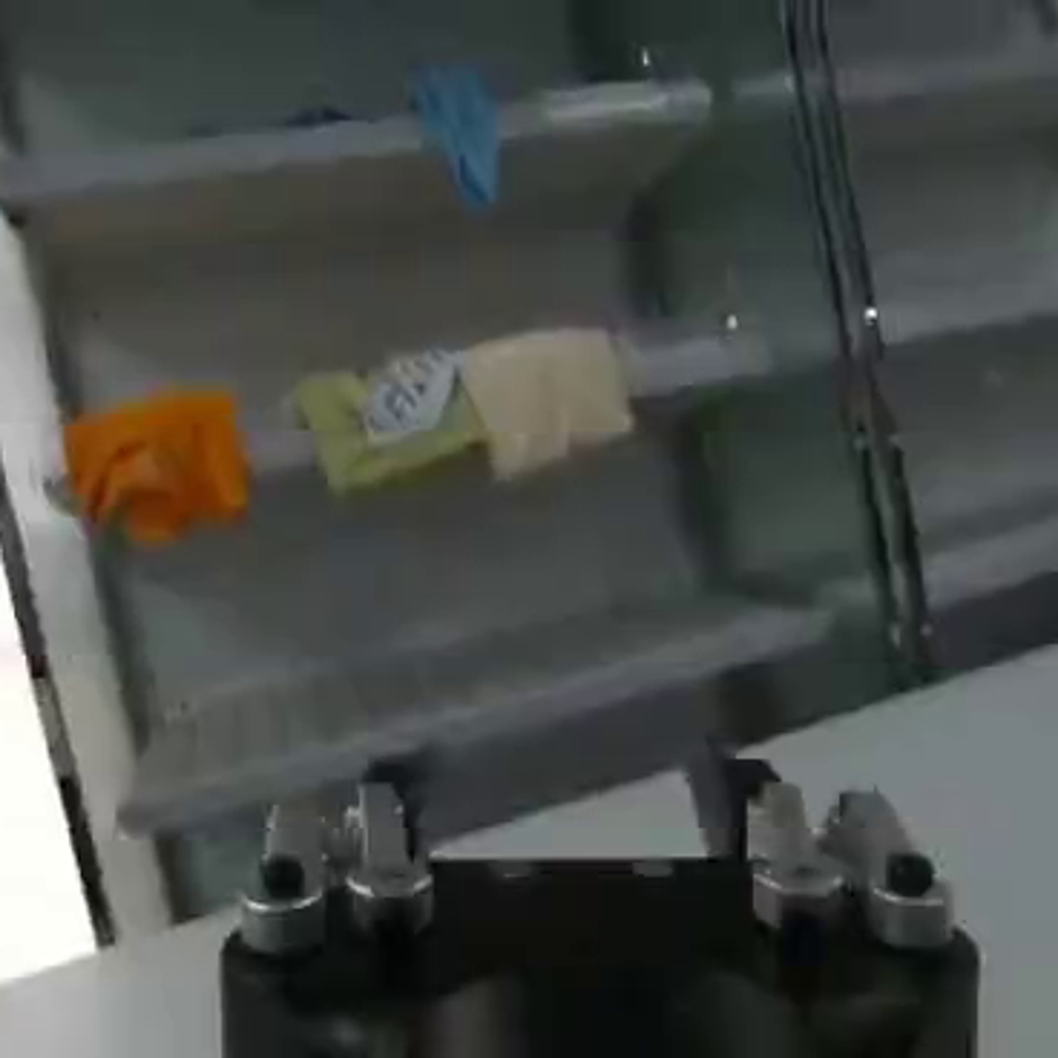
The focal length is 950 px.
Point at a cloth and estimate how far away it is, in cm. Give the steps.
Position in the image: (156, 461)
Endpoints: (72, 491), (243, 449)
Span in pixels = √((243 − 72)² + (491 − 449)²) = 176 px
Actual span ≈ 18.3 cm
Distance = focal length × actual span ÷ span in pixels = 950 × 18.3 ÷ 176 = 98.8 cm
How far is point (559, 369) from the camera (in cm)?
115.2
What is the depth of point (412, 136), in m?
1.151
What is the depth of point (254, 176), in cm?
114.4
